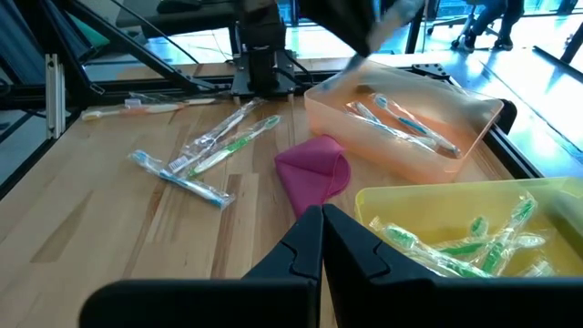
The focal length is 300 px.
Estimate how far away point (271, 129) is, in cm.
51.5
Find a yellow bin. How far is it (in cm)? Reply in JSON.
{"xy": [434, 210], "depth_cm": 32.7}
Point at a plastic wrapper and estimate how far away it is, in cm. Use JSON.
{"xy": [217, 197], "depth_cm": 39.7}
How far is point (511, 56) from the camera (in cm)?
302.4
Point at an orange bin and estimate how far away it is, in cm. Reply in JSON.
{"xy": [458, 112], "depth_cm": 47.5}
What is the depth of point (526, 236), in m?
0.310
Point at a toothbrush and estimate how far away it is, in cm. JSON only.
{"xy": [233, 147], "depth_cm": 47.8}
